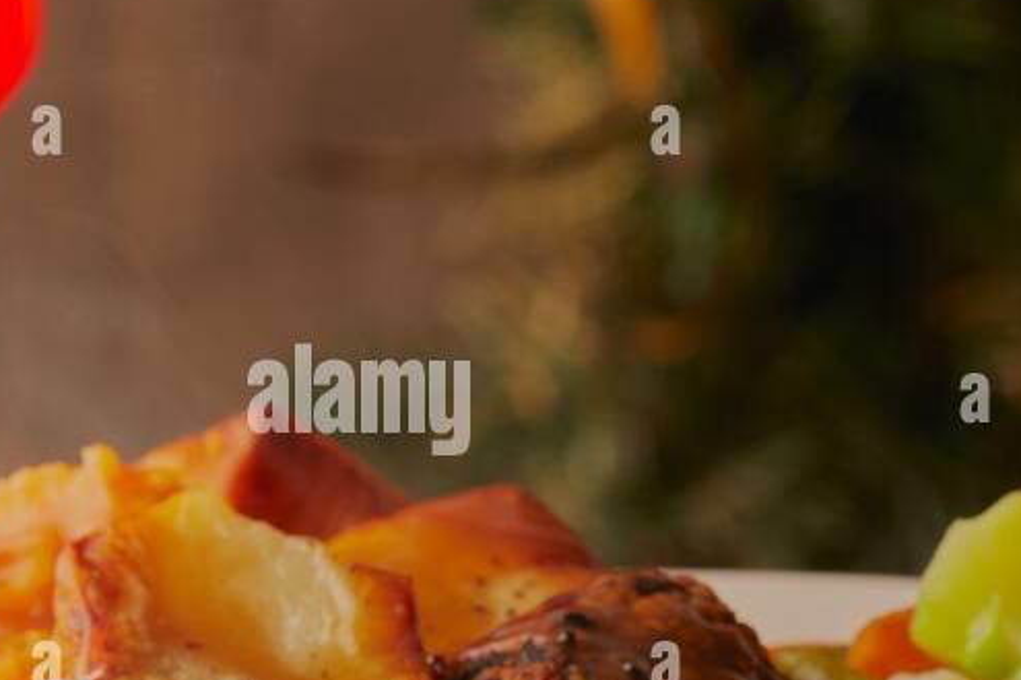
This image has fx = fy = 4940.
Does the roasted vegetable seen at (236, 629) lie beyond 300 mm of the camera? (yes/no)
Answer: Yes.
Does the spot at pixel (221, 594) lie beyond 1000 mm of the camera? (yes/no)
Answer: No.
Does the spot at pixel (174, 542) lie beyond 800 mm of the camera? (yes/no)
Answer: No.
